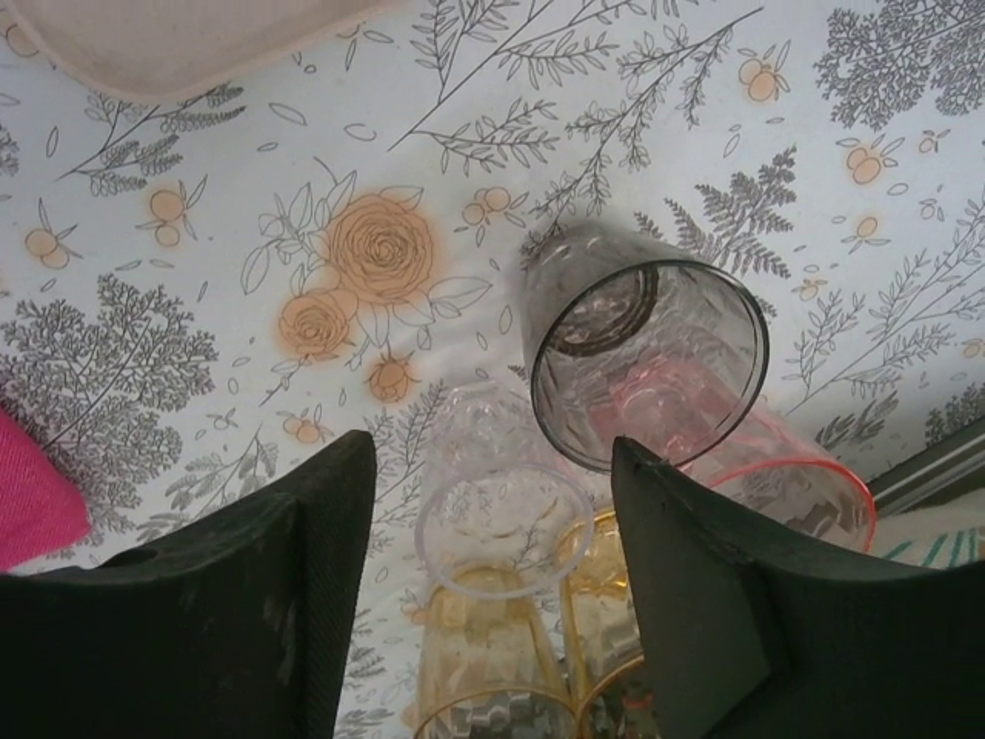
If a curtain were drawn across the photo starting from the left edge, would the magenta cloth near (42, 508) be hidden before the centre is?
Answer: yes
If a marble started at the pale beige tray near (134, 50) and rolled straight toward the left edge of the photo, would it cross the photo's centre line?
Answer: no
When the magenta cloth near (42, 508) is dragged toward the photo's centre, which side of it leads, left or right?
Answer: right
